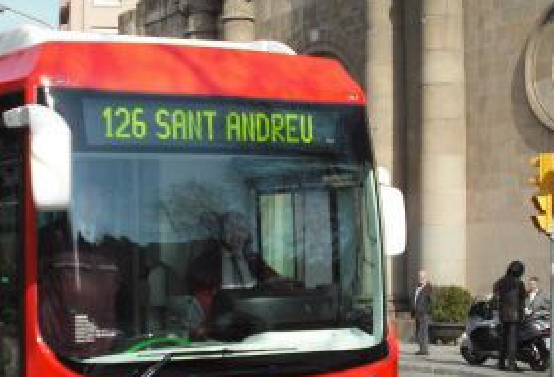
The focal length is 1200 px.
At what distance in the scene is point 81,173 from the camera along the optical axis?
6.48m

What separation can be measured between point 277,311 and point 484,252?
70.5ft

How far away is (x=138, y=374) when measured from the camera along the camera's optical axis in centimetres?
631

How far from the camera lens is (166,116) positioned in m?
6.82

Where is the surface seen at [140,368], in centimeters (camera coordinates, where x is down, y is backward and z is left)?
(95, -633, 72)

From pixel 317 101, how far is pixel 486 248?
20.9m

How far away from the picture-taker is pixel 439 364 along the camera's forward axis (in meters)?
21.4

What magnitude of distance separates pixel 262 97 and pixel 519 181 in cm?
2050

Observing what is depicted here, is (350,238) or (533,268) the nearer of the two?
(350,238)

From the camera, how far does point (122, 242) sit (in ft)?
21.3

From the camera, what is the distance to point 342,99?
7591mm

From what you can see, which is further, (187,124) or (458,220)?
(458,220)

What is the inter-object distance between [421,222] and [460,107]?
281cm

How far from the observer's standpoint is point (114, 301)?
21.0 feet

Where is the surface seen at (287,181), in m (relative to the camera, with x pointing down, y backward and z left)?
(-0.04, -7.17, -0.06)

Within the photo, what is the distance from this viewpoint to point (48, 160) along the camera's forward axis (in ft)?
19.7

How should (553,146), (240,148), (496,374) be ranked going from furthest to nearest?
(553,146) → (496,374) → (240,148)

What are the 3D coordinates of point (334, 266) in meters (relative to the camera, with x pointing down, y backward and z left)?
(0.46, -7.21, -0.34)

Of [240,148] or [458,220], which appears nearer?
[240,148]

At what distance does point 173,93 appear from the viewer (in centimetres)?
690

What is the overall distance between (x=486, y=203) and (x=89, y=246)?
22.2 meters

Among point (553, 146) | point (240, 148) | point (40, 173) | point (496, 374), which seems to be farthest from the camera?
point (553, 146)

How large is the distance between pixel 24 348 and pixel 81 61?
165 centimetres
